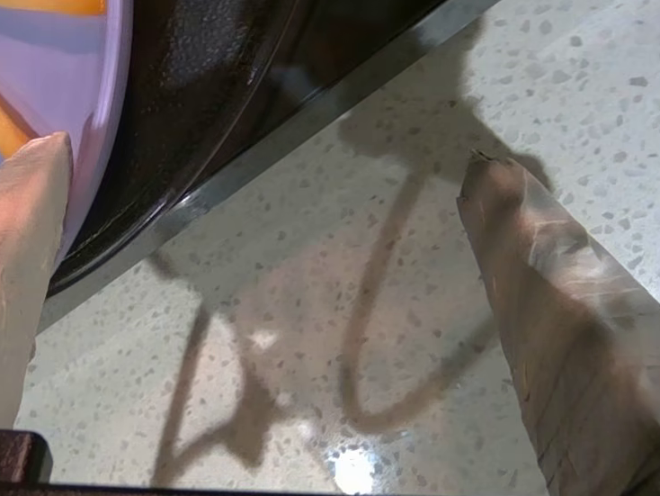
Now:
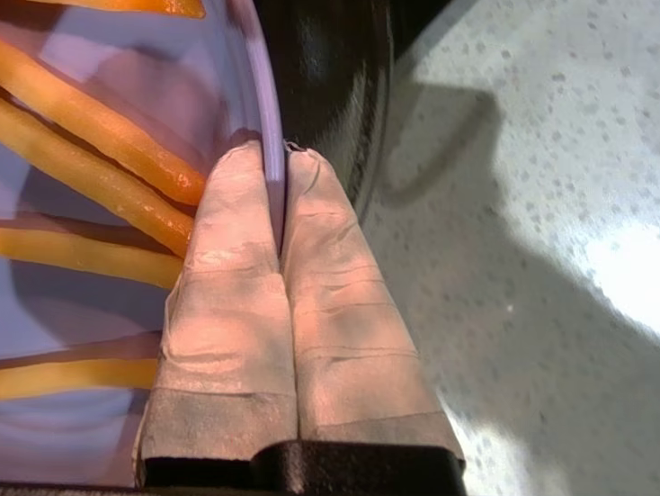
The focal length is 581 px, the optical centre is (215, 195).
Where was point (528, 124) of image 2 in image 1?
[590, 133]
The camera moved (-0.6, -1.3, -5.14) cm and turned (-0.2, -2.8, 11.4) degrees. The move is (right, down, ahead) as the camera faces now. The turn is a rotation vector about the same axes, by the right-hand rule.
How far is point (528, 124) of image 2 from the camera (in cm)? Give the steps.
Match in image 1: (590, 133)
Lens distortion: small
Without the rotation = (590, 133) rotated by (0.2, 2.8, -11.4) degrees = (611, 51)
Disparity in x = 611 - 528 = 83 px
Pixels from centre = 611 - 215 = 396 px
Depth = (focal length * move right - pixels from centre * move ahead) / disparity = (581 * (-0.6) - 396 * (-5.14)) / 83 = (-348.6 - (-2035.44)) / 83 = 1686.84 / 83 = 20.3 cm
